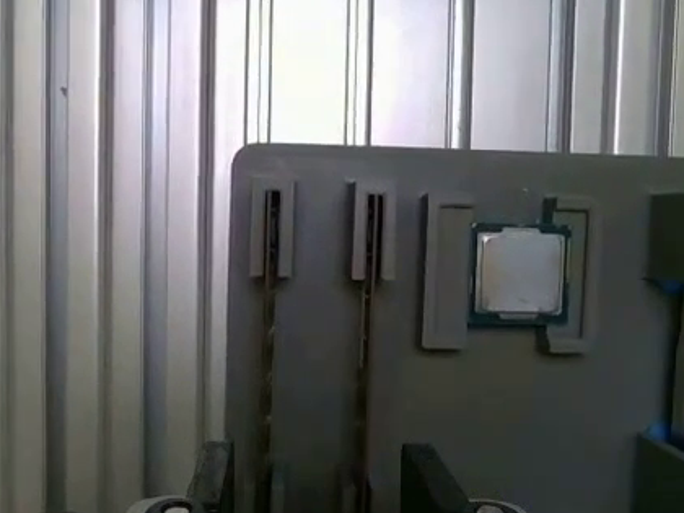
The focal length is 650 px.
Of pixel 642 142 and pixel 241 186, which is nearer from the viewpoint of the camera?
pixel 241 186

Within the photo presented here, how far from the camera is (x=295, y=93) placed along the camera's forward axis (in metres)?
0.249

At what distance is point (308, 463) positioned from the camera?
247 mm

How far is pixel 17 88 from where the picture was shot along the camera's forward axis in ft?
0.785

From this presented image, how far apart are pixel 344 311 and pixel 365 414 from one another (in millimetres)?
39

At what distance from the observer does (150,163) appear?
24.5 centimetres

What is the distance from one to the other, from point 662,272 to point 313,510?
0.518ft

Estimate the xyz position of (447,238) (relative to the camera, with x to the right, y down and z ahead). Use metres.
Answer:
(0.038, -0.006, 0.241)

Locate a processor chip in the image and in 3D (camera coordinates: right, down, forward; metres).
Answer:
(518, 272), at (0.063, 0.006, 0.241)

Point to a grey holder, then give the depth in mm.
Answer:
[533, 432], 256 mm

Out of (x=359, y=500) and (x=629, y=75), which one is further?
(x=629, y=75)

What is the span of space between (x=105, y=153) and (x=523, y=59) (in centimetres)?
16.7

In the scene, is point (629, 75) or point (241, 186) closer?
point (241, 186)

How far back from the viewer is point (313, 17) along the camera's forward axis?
249mm

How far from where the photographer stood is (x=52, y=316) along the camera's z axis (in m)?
0.244

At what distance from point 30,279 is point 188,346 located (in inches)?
2.67

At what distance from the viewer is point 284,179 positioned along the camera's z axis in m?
0.222

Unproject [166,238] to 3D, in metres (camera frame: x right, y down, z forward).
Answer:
(-0.069, -0.007, 0.247)

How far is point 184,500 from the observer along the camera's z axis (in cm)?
11.1
